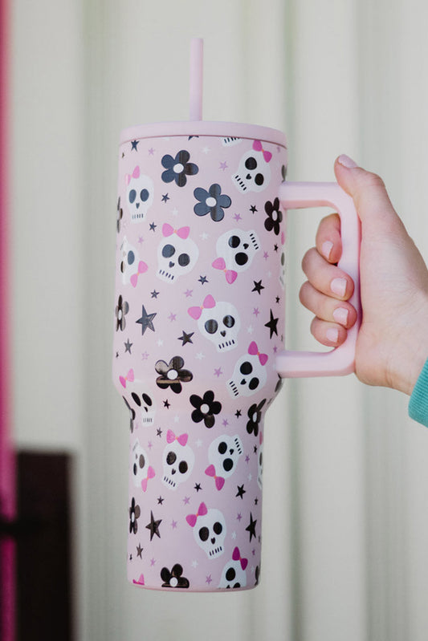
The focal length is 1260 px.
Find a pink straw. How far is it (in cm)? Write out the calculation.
Location: (196, 78)
Opposite edges: (196, 119), (197, 38)
Size in pixels = √((197 - 196)² + (119 - 38)²) = 81 px
Real size ≈ 4.9 cm
Depth = focal length × real size / size in pixels = 1260 × 4.9 / 81 = 76.2 cm
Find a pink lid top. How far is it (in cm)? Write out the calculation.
Location: (204, 131)
Opposite edges: (122, 130), (284, 135)
Size in pixels = √((284 - 122)² + (135 - 130)²) = 162 px
Real size ≈ 9.4 cm
Depth = focal length × real size / size in pixels = 1260 × 9.4 / 162 = 73.1 cm
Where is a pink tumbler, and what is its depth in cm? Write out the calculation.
Location: (205, 337)
Opposite edges: (193, 590), (197, 40)
Size in pixels = √((197 - 193)² + (590 - 40)²) = 550 px
Real size ≈ 31.9 cm
Depth = focal length × real size / size in pixels = 1260 × 31.9 / 550 = 73.1 cm
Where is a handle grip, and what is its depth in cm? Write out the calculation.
Location: (347, 264)
Opposite edges: (324, 375), (328, 184)
Size in pixels = √((328 - 324)² + (375 - 184)²) = 191 px
Real size ≈ 11.5 cm
Depth = focal length × real size / size in pixels = 1260 × 11.5 / 191 = 75.9 cm
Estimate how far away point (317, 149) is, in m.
1.068
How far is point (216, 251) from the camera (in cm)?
72.6
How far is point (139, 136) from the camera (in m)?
0.745
